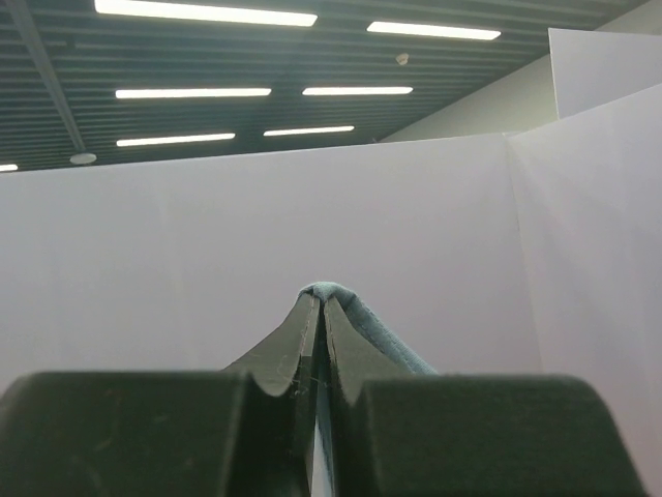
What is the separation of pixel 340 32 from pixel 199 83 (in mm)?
1383

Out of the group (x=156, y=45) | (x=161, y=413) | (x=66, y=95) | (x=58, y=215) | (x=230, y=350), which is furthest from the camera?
(x=66, y=95)

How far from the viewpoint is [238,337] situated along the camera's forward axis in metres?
0.737

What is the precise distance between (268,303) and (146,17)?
3.032 metres

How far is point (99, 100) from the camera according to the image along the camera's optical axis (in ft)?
12.308

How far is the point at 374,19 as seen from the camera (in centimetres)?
331.7

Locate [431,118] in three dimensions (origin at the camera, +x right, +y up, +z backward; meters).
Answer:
(1.438, 1.762, -5.335)

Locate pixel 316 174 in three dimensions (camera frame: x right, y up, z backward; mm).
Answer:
(-14, 158, -824)

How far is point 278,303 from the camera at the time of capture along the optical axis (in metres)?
0.773

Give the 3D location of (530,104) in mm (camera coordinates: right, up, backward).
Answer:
(2173, 1552, -4213)

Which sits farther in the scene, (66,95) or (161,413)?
(66,95)

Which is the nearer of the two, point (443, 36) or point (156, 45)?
point (156, 45)

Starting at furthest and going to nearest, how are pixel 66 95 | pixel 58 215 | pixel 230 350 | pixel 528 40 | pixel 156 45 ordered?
pixel 528 40
pixel 66 95
pixel 156 45
pixel 230 350
pixel 58 215

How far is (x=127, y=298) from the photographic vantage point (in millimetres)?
667

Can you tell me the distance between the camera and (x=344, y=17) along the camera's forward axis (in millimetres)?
3236

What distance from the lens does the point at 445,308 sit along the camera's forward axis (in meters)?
0.923

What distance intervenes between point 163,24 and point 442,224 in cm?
301.8

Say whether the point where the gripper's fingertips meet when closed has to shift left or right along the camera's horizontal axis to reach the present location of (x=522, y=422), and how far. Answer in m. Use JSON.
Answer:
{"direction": "right", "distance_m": 0.017}

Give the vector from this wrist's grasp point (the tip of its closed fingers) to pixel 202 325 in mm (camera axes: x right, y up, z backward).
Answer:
(-211, -111, -563)

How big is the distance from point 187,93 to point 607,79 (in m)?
3.583

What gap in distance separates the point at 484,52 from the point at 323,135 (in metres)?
2.063

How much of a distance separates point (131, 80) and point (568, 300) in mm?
3823

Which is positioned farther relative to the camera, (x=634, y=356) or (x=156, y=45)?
(x=156, y=45)

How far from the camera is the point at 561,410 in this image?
31mm

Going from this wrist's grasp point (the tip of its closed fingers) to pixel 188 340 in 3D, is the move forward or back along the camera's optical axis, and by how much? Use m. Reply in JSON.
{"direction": "forward", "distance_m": 0.552}

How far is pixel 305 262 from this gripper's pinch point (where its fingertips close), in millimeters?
652

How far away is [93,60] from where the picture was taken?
3232 millimetres
